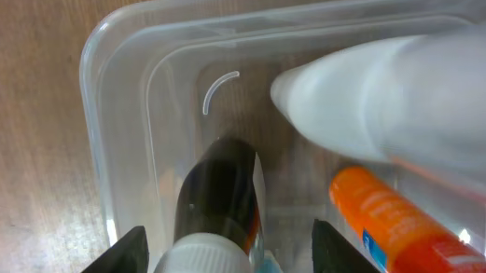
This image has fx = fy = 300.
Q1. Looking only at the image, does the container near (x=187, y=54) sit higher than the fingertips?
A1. Yes.

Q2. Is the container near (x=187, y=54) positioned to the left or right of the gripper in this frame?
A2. Left.

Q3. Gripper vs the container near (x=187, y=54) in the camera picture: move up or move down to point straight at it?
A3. Up.

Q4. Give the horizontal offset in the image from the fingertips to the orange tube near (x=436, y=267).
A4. 0.071 metres to the right.

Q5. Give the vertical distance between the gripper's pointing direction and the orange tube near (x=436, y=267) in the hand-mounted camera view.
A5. 0.009 metres down.

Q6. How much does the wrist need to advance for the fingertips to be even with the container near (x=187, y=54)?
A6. 0.108 metres.

